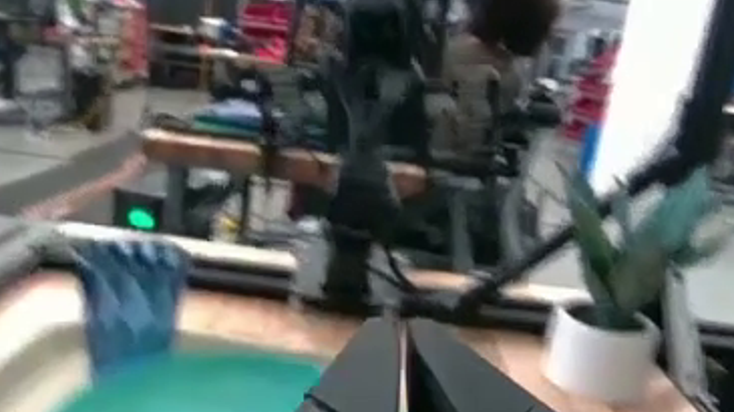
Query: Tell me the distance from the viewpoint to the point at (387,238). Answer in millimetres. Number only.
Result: 760
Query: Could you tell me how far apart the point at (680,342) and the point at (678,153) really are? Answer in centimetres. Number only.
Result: 20.9
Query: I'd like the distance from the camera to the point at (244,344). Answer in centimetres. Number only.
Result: 64.6
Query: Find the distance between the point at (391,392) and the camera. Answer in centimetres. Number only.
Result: 7.5
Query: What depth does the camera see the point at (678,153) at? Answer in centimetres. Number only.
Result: 71.8
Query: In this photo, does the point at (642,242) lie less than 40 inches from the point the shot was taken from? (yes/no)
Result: Yes
